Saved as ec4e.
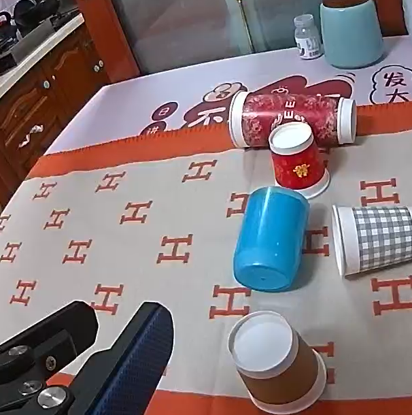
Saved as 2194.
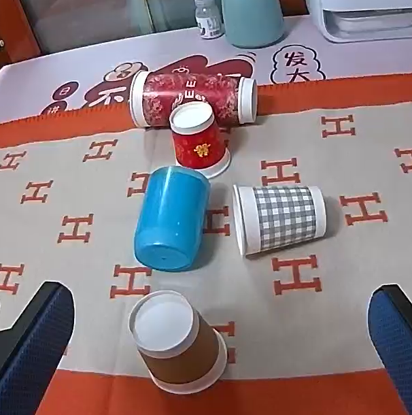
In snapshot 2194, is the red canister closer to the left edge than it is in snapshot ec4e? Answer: yes
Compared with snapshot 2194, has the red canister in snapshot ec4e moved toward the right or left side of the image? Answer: right
